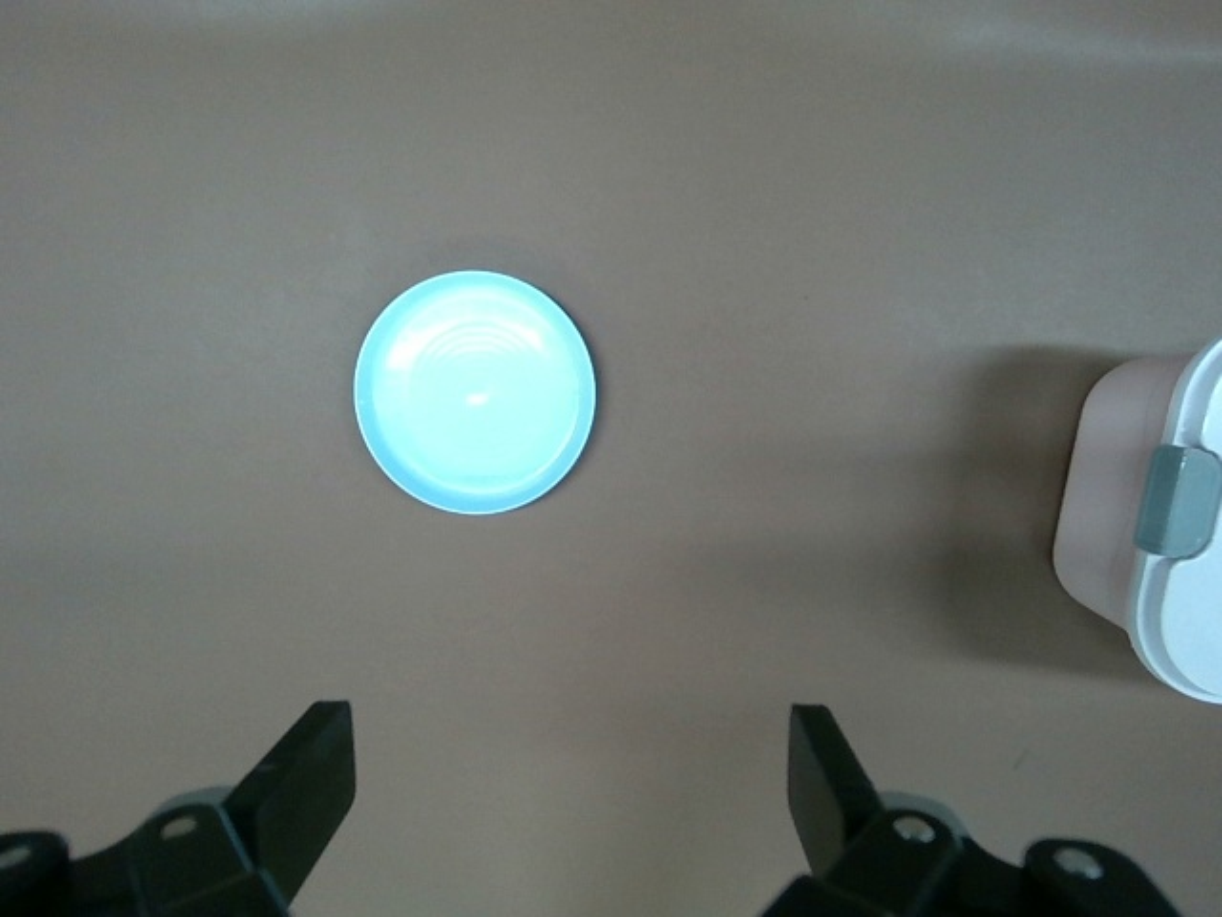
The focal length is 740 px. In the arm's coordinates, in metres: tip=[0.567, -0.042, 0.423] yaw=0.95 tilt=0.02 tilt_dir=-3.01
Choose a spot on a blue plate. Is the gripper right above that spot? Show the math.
Blue plate: pixel (476, 394)
Going straight down, the gripper lands at: (611, 503)
Error right in the image ≈ -0.102 m
Error up in the image ≈ 0.088 m
Image right, in the arm's axes = (cos(yaw), sin(yaw)) = (cos(0.95), sin(0.95)) = (0.582, 0.813)
Image up, in the arm's axes = (-sin(yaw), cos(yaw)) = (-0.813, 0.582)
Move = error right × image right + error up × image up = -0.102 × (0.582, 0.813) + 0.088 × (-0.813, 0.582) = (-0.131, -0.032) m
Goal = tip + move = (0.567, -0.042) + (-0.131, -0.032) = (0.436, -0.074) m
Length of the move = √((-0.131)² + (-0.032)²) = 0.135 m
Lined up (within 0.02 m)? 0.135 ≥ 0.02, so no
